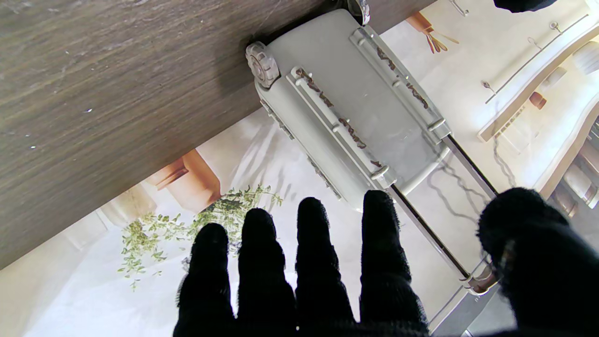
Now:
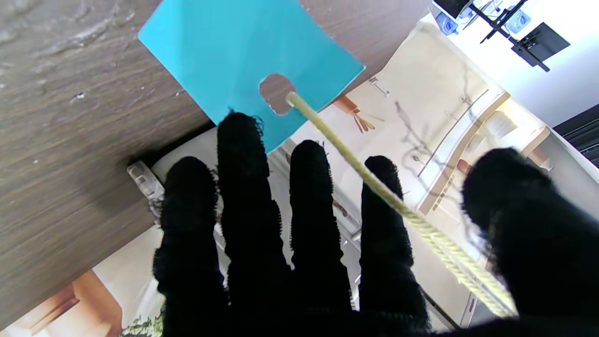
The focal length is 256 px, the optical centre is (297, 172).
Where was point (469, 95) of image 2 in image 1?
[562, 21]
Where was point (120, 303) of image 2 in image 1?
[218, 177]
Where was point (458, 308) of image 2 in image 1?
hidden
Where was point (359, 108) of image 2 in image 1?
[432, 27]
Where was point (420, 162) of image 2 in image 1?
[491, 89]
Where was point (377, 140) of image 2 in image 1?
[448, 62]
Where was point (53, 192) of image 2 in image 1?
[201, 57]
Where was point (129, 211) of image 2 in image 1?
[231, 98]
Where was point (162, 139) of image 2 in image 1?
[273, 25]
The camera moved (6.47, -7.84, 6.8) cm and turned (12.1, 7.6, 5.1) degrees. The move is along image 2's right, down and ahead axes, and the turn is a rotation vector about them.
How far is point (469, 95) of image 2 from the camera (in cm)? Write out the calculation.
In image 1: (562, 21)
Lens distortion: too large to triangulate
Estimated depth: about 85.5 cm
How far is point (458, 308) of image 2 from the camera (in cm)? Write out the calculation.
In image 1: hidden, so can't triangulate
Estimated depth: about 51.1 cm
